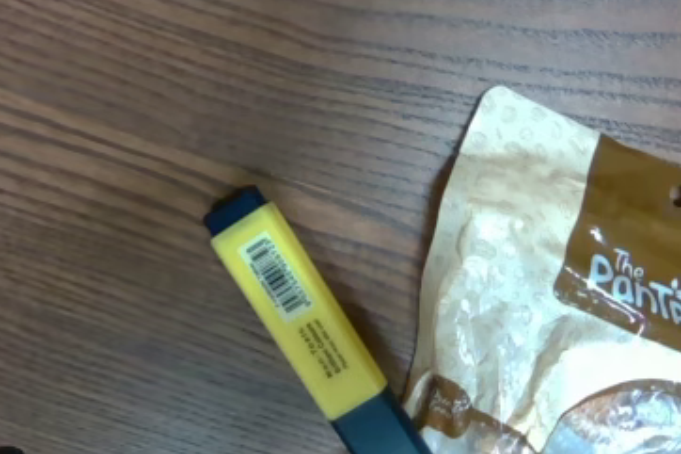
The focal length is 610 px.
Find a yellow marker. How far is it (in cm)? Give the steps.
Pixel: (254, 240)
Edge pixels: (288, 360), (347, 321)
Size in the image = √((347 - 288)² + (360 - 321)²) = 71 px
True size ≈ 2.4 cm
Distance from the camera = focal length · true size / size in the image = 610 · 2.4 / 71 = 20.6 cm
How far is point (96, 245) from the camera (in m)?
0.218
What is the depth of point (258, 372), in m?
0.228
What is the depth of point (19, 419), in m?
0.230
